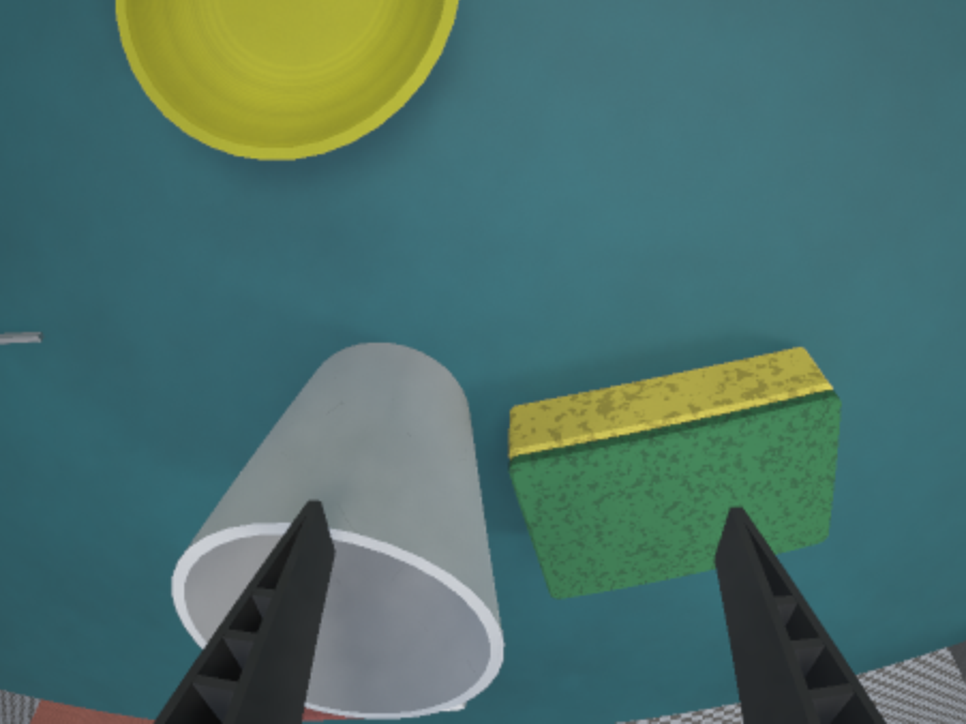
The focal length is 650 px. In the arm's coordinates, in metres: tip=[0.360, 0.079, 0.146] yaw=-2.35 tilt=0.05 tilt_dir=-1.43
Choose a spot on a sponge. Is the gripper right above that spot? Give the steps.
Sponge: at (675, 470)
Where the gripper would land: (520, 299)
Offset right in the picture ≈ 0.046 m
Offset up in the picture ≈ -0.039 m
Picture right, in the arm's axes = (cos(yaw), sin(yaw)) = (cos(-2.35), sin(-2.35)) = (-0.703, -0.711)
Picture up, in the arm's axes = (-sin(yaw), cos(yaw)) = (0.711, -0.703)
Move = offset right × picture right + offset up × picture up = 0.046 × (-0.703, -0.711) + (-0.039) × (0.711, -0.703) = (-0.060, -0.005) m
Target = tip + move = (0.360, 0.079) + (-0.060, -0.005) = (0.300, 0.074) m
Distance to move = √((-0.060)² + (-0.005)²) = 0.060 m
Lined up (within 0.02 m)? 0.060 ≥ 0.02, so no
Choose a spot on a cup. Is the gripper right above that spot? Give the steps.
Cup: at (378, 495)
Where the gripper would land: (520, 299)
Offset right in the picture ≈ -0.029 m
Offset up in the picture ≈ -0.008 m
Picture right, in the arm's axes = (cos(yaw), sin(yaw)) = (cos(-2.35), sin(-2.35)) = (-0.703, -0.711)
Picture up, in the arm's axes = (-sin(yaw), cos(yaw)) = (0.711, -0.703)
Move = offset right × picture right + offset up × picture up = -0.029 × (-0.703, -0.711) + (-0.008) × (0.711, -0.703) = (0.015, 0.026) m
Target = tip + move = (0.360, 0.079) + (0.015, 0.026) = (0.375, 0.105) m
Distance to move = √(0.015² + 0.026²) = 0.030 m
Lined up (within 0.02 m)? 0.030 ≥ 0.02, so no
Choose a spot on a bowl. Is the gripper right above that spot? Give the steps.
Bowl: at (283, 41)
Where the gripper would land: (520, 299)
Offset right in the picture ≈ -0.062 m
Offset up in the picture ≈ 0.076 m
Picture right, in the arm's axes = (cos(yaw), sin(yaw)) = (cos(-2.35), sin(-2.35)) = (-0.703, -0.711)
Picture up, in the arm's axes = (-sin(yaw), cos(yaw)) = (0.711, -0.703)
Move = offset right × picture right + offset up × picture up = -0.062 × (-0.703, -0.711) + 0.076 × (0.711, -0.703) = (0.098, -0.009) m
Target = tip + move = (0.360, 0.079) + (0.098, -0.009) = (0.458, 0.070) m
Distance to move = √(0.098² + (-0.009)²) = 0.098 m
Lined up (within 0.02 m)? 0.098 ≥ 0.02, so no
